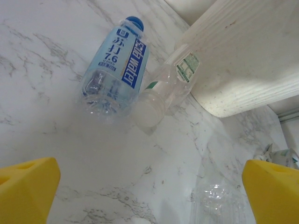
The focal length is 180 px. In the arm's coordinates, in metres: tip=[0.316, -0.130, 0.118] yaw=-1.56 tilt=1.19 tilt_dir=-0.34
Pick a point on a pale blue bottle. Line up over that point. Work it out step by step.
Pale blue bottle: at (114, 70)
Spot straight below the gripper: (73, 189)
Offset right in the picture: about -0.005 m, after correcting for the viewing angle (in raw pixels, the point is right of the landing spot)
Offset up in the picture: about 0.101 m
Picture right, in the arm's axes = (cos(yaw), sin(yaw)) = (cos(-1.56), sin(-1.56)) = (0.011, -1.000)
Picture up, in the arm's axes = (-sin(yaw), cos(yaw)) = (1.000, 0.011)
Move = offset right * picture right + offset up * picture up = -0.005 * (0.011, -1.000) + 0.101 * (1.000, 0.011) = (0.101, 0.006) m
Target = tip + move = (0.316, -0.130) + (0.101, 0.006) = (0.417, -0.124) m
Length of the move = sqrt(0.101^2 + 0.006^2) = 0.101 m
Lined up before moving (within 0.02 m)? 0.101 >= 0.02, so no
